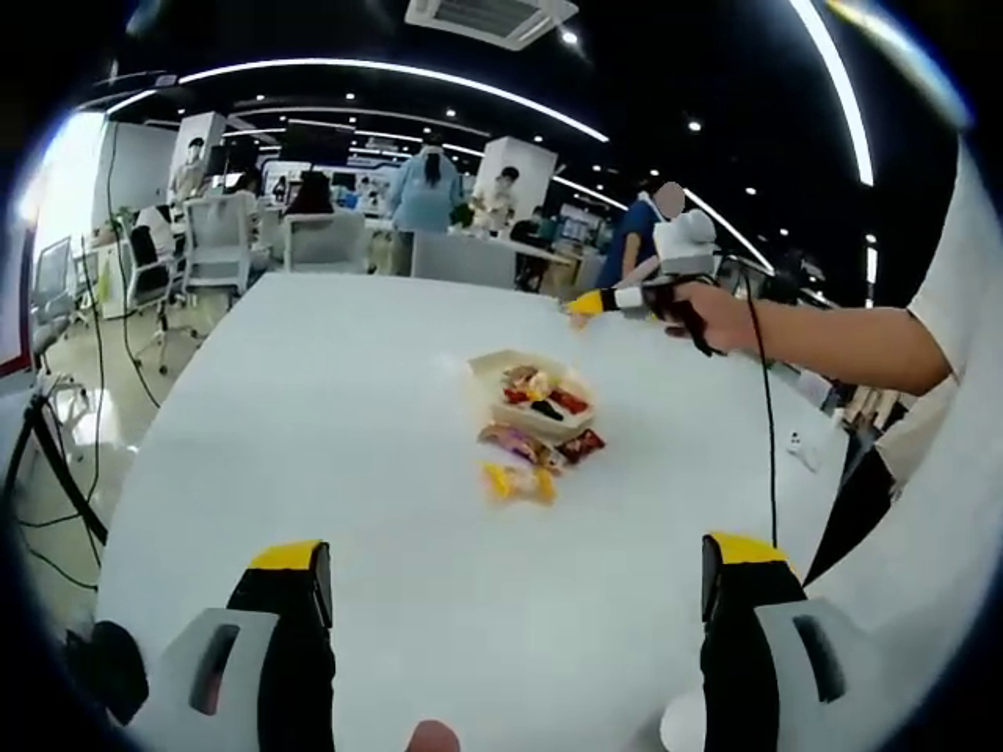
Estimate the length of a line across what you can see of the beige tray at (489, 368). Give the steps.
True span ~ 19.4 cm
Edge pixels: (474, 377), (593, 410)
Span in the image = sqrt((593 - 474)**2 + (410 - 377)**2) = 123 px
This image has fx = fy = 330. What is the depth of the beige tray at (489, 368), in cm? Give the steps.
Depth = focal length * true span / span in the image = 330 * 19.4 / 123 = 52.0 cm
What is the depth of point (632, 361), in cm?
83.8
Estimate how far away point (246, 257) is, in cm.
127.3
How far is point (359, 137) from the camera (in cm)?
473.4
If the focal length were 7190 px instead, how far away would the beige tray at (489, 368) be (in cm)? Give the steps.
Depth = focal length * true span / span in the image = 7190 * 19.4 / 123 = 1134.0 cm
